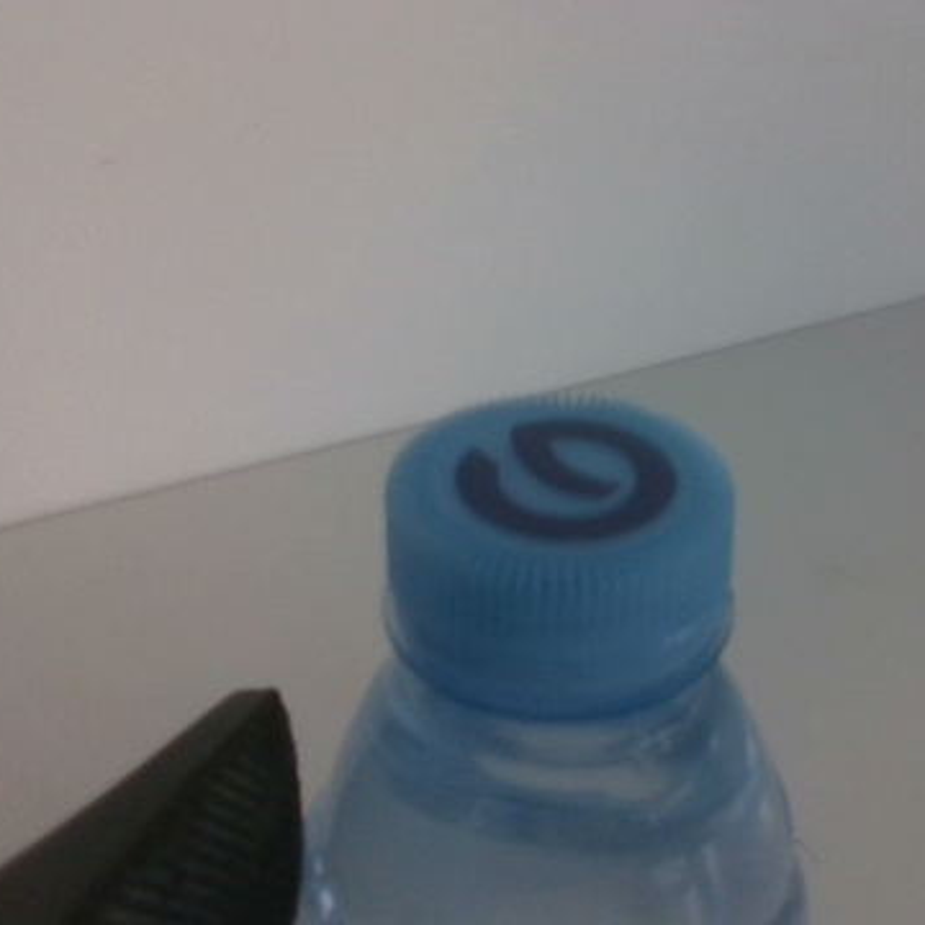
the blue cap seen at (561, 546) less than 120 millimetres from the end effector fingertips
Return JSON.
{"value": false}
